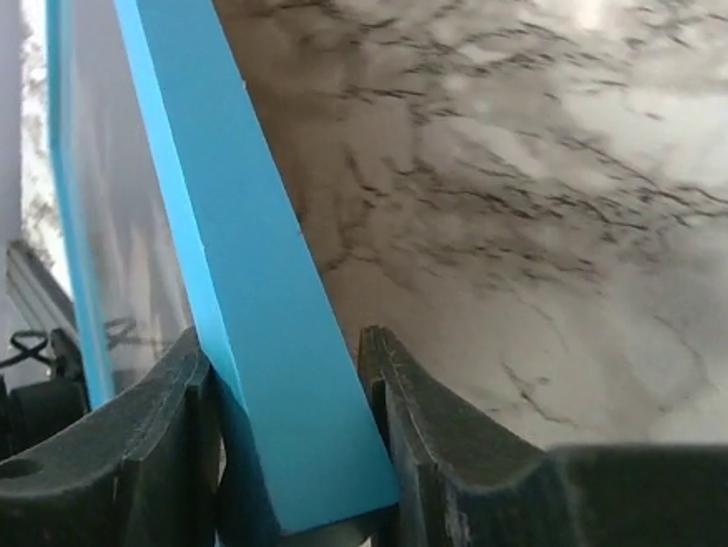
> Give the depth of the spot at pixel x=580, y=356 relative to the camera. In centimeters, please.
Around 21.6 centimeters.
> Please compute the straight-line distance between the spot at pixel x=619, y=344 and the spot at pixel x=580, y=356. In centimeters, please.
I get 1.4 centimeters.
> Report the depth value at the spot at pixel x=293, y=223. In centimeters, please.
Its depth is about 12.7 centimeters.
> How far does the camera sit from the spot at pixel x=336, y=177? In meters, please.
Around 0.295 meters.
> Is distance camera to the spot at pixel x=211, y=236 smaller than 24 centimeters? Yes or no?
Yes
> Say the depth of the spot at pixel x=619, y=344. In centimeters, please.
I'd estimate 20.5 centimeters.
